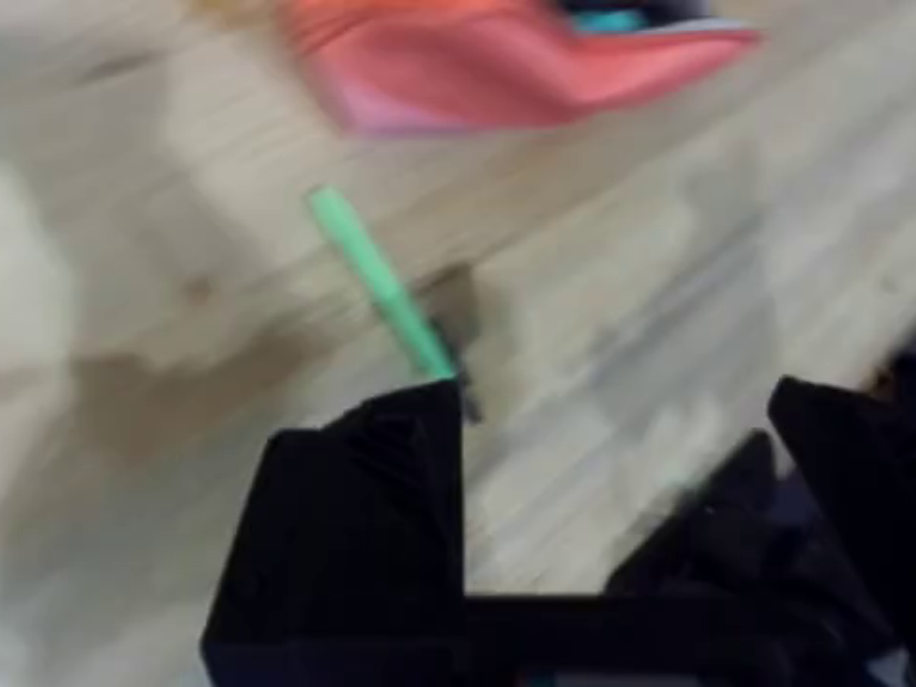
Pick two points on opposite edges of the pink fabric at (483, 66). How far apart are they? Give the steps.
Real span ~ 19.7 cm
Edges: (300, 66), (720, 66)
Span in pixels = 720 - 300 = 420 px
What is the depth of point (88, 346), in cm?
25.4
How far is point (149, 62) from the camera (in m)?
0.254
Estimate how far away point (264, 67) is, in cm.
28.0
